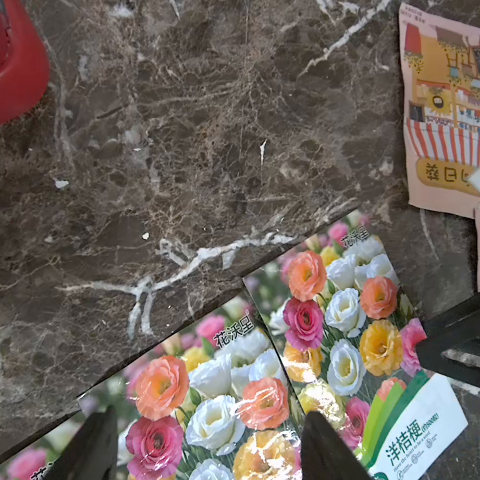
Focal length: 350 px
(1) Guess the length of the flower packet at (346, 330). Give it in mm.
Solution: 176 mm.
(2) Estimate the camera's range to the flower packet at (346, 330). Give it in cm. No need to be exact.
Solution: 25 cm.
